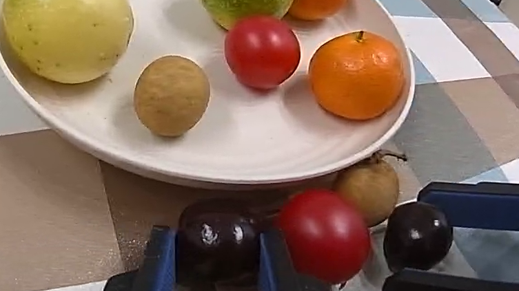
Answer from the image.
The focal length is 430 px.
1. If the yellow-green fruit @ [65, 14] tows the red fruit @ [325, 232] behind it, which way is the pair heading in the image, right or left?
left
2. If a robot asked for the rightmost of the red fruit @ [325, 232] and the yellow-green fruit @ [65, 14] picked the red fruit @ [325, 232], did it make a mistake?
no
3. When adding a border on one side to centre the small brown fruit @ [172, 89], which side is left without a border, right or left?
right
